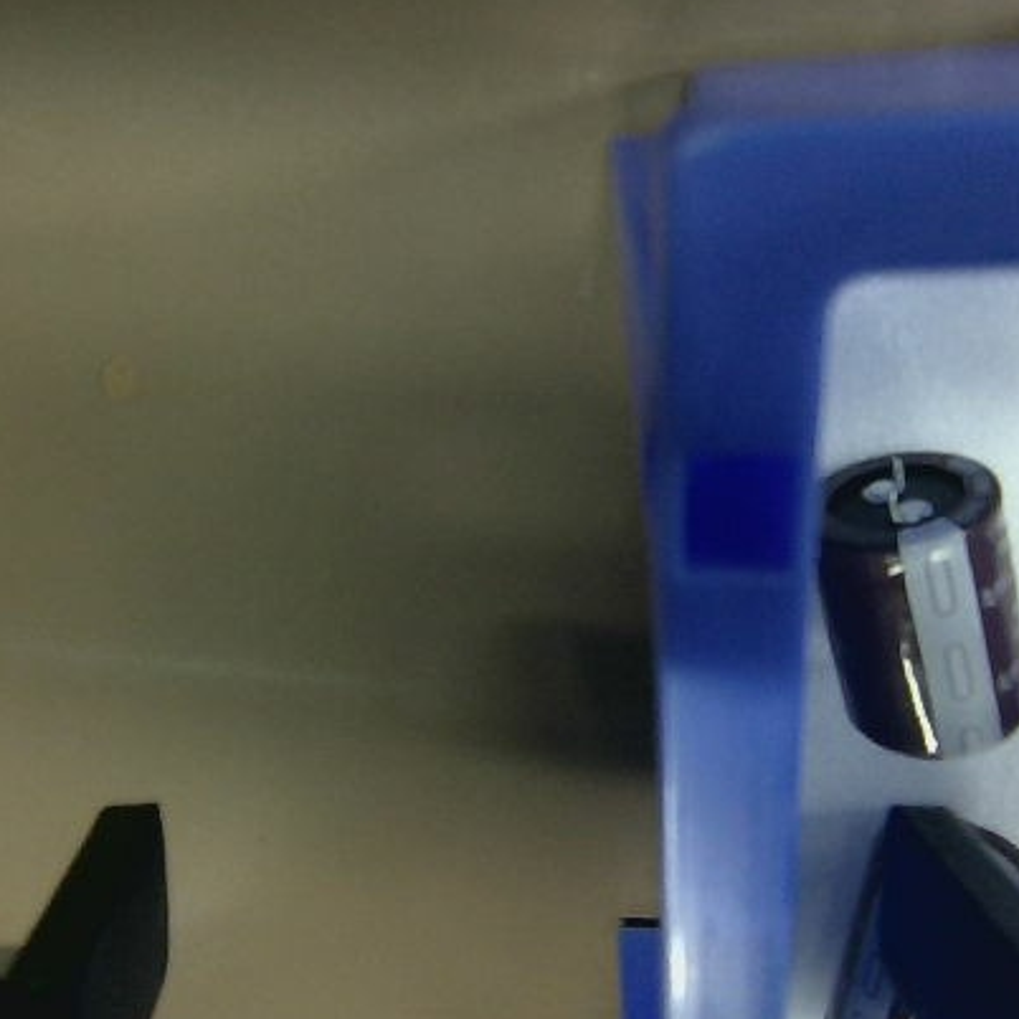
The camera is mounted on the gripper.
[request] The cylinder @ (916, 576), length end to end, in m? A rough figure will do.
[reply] 0.05
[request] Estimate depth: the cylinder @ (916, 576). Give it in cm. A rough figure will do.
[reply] 18
